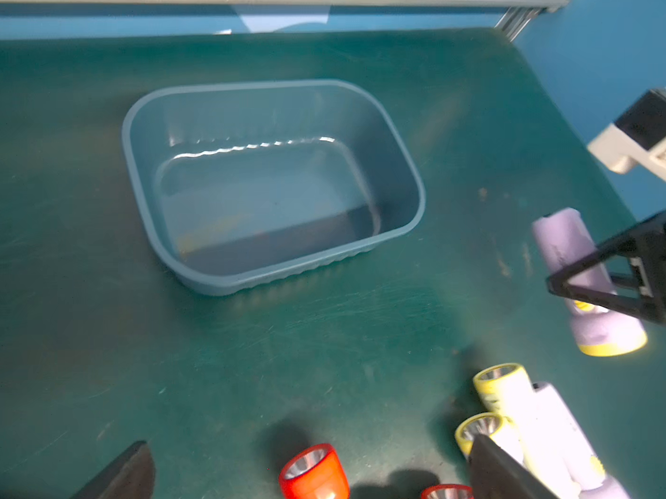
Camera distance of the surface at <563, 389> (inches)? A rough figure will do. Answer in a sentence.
The surface at <563, 389> appears at a camera distance of 15 in.

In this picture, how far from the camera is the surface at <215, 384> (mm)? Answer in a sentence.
The z-distance from the camera to the surface at <215, 384> is 239 mm.

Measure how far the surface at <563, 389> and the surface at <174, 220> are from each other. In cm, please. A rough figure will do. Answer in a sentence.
Measured point to point, the surface at <563, 389> and the surface at <174, 220> are 44 cm apart.

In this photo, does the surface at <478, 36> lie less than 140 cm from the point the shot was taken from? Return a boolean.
True

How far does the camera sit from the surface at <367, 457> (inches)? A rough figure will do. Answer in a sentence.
Seen from the camera, the surface at <367, 457> lies at a depth of 10 in.

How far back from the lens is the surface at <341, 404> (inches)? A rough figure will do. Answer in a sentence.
In camera coordinates, the surface at <341, 404> has a depth of 11 in.

